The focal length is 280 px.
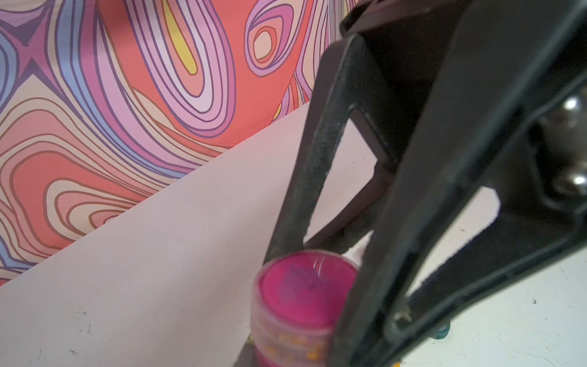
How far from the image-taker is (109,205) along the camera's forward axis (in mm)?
567

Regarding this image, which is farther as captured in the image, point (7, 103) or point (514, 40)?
point (7, 103)

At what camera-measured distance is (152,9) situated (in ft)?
1.69

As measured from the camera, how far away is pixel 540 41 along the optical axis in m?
0.05

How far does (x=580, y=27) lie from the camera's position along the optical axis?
4.6 centimetres

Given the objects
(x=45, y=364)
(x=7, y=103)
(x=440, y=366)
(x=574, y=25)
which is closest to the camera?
(x=574, y=25)

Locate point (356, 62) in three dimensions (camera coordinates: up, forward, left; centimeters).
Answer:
(3.6, 9.1, -2.0)

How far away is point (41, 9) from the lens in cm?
42.0

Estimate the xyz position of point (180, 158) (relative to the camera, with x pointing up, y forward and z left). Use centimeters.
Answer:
(5.1, 64.0, 24.7)

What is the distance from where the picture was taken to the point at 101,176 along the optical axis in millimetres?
542

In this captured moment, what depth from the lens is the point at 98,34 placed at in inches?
18.64

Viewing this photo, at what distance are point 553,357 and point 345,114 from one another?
1.289ft

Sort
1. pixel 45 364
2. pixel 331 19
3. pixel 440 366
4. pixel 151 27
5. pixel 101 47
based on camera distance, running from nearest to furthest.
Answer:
pixel 440 366 < pixel 45 364 < pixel 101 47 < pixel 151 27 < pixel 331 19

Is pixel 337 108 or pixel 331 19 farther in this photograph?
pixel 331 19

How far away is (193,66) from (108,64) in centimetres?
15.3

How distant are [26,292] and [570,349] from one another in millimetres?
740

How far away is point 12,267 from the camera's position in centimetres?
48.8

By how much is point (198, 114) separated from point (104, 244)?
30.0cm

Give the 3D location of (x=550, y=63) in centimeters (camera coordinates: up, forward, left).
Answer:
(1.9, 4.7, -4.4)

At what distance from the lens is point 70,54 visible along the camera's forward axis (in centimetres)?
45.7

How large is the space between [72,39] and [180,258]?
0.36m

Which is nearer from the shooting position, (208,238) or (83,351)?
(83,351)

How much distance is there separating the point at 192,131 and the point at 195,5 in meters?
0.23
